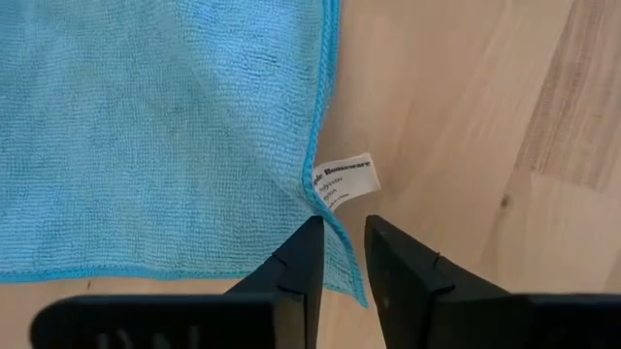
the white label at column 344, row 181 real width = 2cm
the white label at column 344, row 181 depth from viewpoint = 14cm
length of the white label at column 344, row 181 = 3cm
